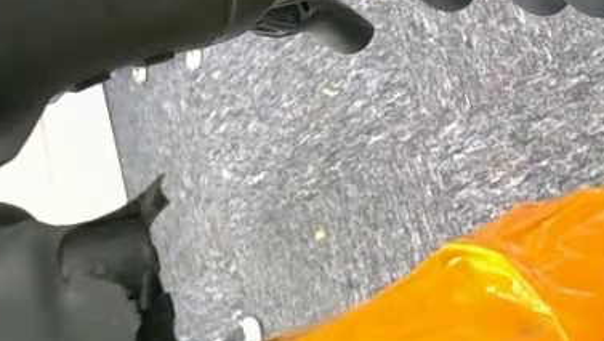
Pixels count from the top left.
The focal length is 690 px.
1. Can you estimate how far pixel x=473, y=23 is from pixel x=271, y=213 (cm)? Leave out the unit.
50.2
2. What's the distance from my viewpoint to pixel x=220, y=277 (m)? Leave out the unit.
1.295
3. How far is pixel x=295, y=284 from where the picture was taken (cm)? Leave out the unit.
110.7
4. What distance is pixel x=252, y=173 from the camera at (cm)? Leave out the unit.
118.0
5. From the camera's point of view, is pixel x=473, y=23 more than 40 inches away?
No.
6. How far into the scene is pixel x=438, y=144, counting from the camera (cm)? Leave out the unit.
83.5
